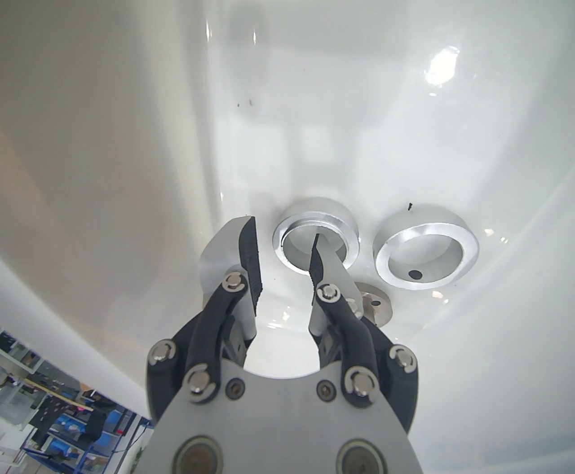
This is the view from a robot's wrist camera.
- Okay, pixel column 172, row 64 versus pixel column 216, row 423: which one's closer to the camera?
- The nearer one is pixel column 216, row 423.
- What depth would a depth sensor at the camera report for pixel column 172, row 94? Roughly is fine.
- 9 cm, roughly.
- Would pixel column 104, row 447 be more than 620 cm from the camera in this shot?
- Nope
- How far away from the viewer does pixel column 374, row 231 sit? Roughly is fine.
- Depth: 13 cm.
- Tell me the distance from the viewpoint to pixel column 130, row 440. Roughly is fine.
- About 314 cm.
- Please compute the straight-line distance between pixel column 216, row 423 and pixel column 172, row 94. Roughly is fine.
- It's about 13 cm.
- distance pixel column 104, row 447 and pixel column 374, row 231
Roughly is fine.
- Roughly 567 cm in a straight line.
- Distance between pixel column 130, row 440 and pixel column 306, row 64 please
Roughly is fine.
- 509 cm or so.
